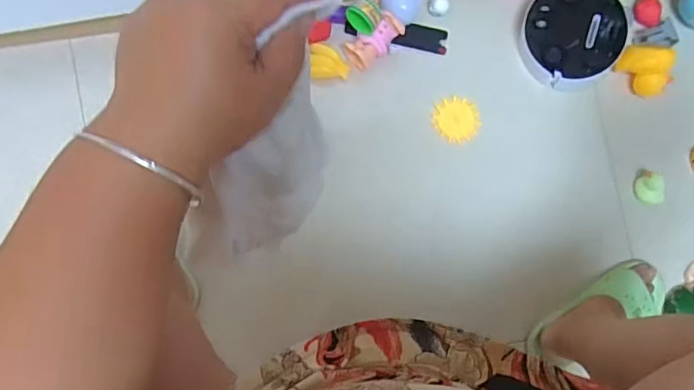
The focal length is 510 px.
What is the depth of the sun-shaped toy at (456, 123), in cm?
82.4
